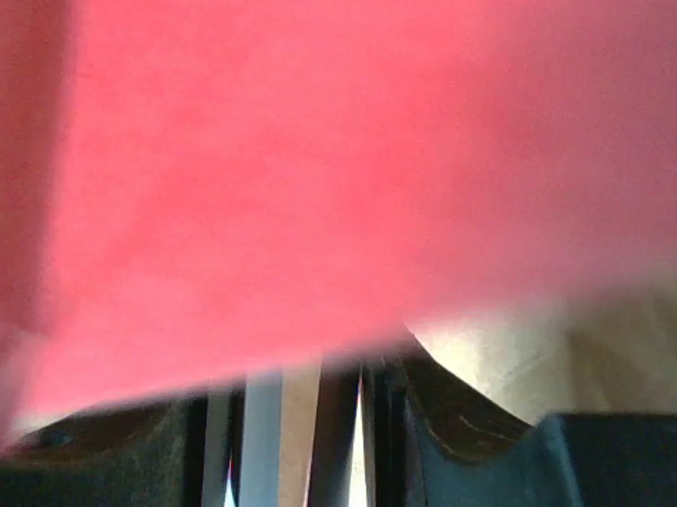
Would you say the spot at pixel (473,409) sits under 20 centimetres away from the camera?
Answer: Yes
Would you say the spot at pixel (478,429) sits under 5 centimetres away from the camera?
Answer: No
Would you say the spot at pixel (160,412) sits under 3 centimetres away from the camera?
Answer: No
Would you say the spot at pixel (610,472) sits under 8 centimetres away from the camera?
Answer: Yes
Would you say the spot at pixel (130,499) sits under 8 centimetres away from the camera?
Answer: Yes
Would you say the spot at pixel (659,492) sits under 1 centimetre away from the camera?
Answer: No
